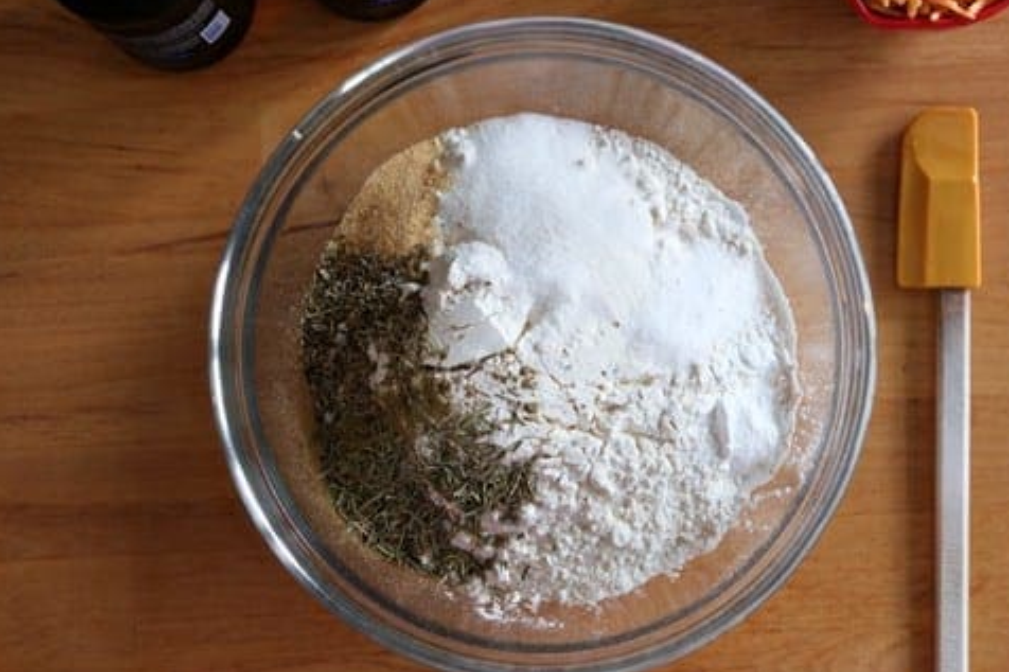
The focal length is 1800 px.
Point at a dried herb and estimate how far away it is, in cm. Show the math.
Pixel: (399, 422)
Edge pixels: (327, 244), (467, 575)
Size in pixels = sqrt((467 - 327)^2 + (575 - 244)^2) = 359 px
Real size ≈ 13.4 cm
Distance from the camera = focal length * real size / size in pixels = 1800 * 13.4 / 359 = 67.2 cm
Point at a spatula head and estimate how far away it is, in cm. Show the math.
Pixel: (940, 200)
Edge pixels: (935, 287), (944, 107)
Size in pixels = sqrt((944 - 935)^2 + (287 - 107)^2) = 180 px
Real size ≈ 7.2 cm
Distance from the camera = focal length * real size / size in pixels = 1800 * 7.2 / 180 = 72.0 cm
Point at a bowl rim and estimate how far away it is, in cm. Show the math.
Pixel: (240, 272)
Edge pixels: (215, 336), (876, 348)
Size in pixels = sqrt((876 - 215)^2 + (348 - 336)^2) = 661 px
Real size ≈ 25.1 cm
Distance from the camera = focal length * real size / size in pixels = 1800 * 25.1 / 661 = 68.4 cm
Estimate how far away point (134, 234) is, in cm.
72.1
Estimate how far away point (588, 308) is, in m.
0.67
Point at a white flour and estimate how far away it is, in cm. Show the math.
Pixel: (607, 348)
Edge pixels: (552, 119), (658, 573)
Size in pixels = sqrt((658 - 552)^2 + (573 - 119)^2) = 466 px
Real size ≈ 17.3 cm
Distance from the camera = focal length * real size / size in pixels = 1800 * 17.3 / 466 = 66.8 cm
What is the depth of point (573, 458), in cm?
65.6
